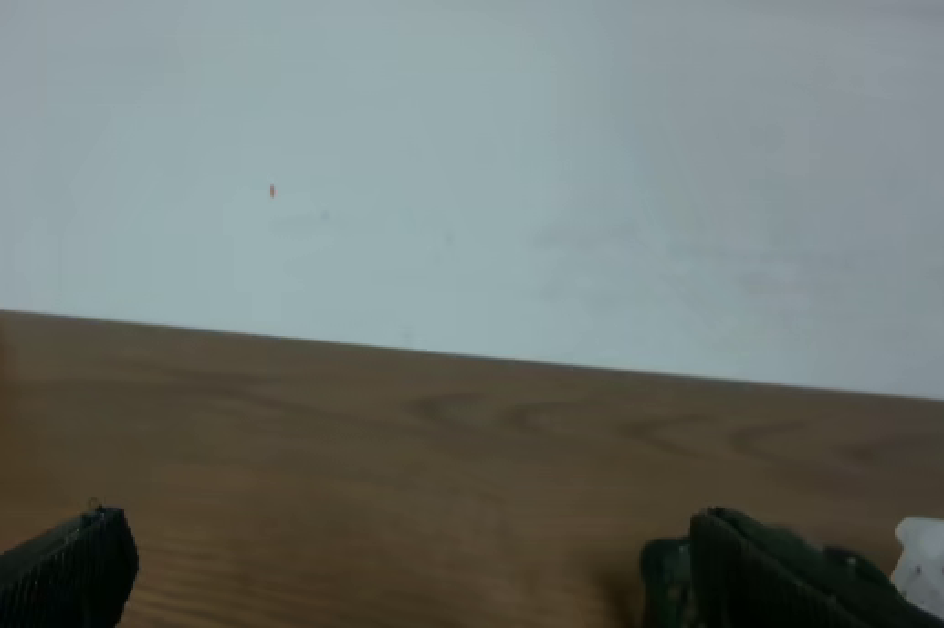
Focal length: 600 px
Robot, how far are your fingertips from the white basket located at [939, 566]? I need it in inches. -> The gap is 16.1 in.
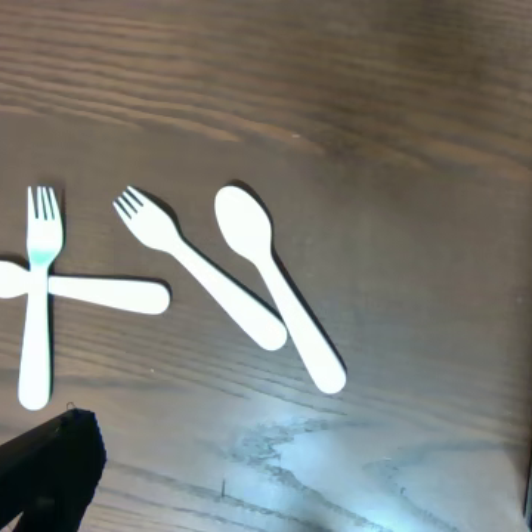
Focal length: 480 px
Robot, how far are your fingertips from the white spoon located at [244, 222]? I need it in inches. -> The gap is 10.2 in.
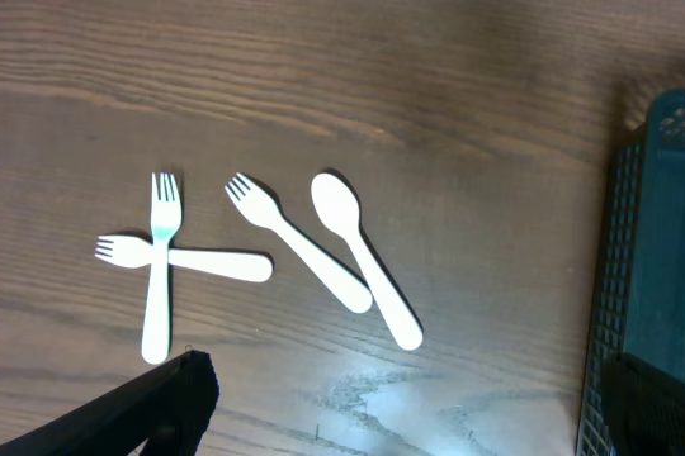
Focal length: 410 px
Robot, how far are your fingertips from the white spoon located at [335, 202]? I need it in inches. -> The gap is 10.2 in.
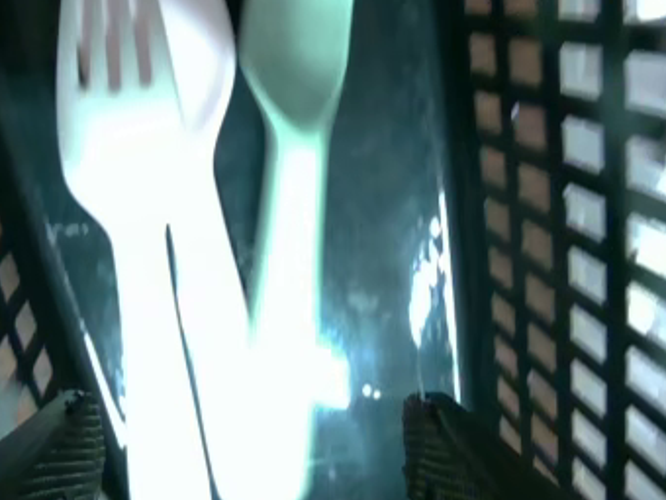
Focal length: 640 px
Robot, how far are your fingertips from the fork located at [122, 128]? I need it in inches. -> The gap is 2.4 in.
